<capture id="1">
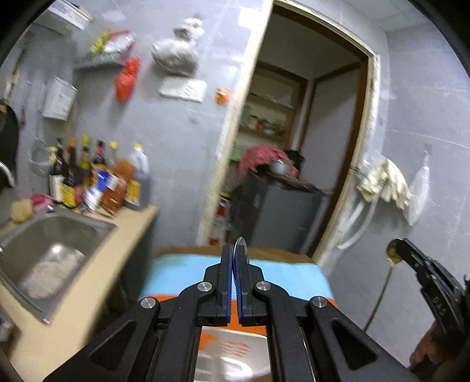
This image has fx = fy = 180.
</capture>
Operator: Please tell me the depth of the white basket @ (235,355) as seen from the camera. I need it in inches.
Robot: About 8.3 inches.
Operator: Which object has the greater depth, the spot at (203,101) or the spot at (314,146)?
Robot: The spot at (314,146) is the more distant one.
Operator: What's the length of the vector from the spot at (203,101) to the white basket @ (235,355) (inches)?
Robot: Approximately 30.5 inches.
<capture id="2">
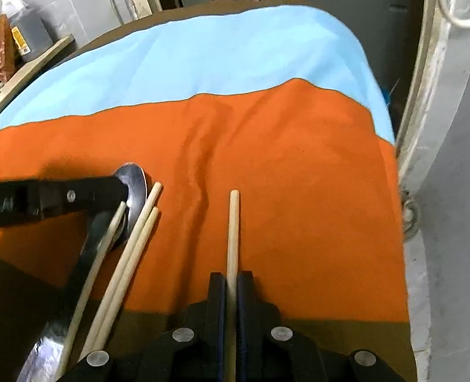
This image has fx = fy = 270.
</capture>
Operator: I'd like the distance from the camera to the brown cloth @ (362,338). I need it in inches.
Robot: Close to 3.8 inches.
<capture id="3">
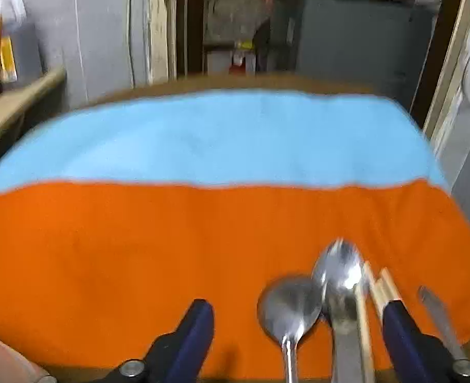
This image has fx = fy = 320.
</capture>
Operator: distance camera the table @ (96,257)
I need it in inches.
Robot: Its depth is about 8.0 inches.
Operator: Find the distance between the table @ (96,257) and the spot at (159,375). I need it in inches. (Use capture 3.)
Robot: 5.9 inches
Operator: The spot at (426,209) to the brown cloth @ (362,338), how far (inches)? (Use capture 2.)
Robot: approx 37.5 inches
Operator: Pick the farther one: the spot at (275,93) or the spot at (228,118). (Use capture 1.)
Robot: The spot at (275,93) is deeper.
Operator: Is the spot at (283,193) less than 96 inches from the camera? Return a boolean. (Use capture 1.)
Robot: true
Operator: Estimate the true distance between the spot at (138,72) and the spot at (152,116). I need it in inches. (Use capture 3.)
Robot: approx 15.4 inches
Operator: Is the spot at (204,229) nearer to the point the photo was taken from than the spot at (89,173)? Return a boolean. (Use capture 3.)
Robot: true
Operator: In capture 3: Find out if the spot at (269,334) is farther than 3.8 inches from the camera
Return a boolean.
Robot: true
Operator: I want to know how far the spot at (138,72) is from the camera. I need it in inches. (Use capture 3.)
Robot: 25.9 inches from the camera.
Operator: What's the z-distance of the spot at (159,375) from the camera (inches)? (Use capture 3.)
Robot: Approximately 2.9 inches.
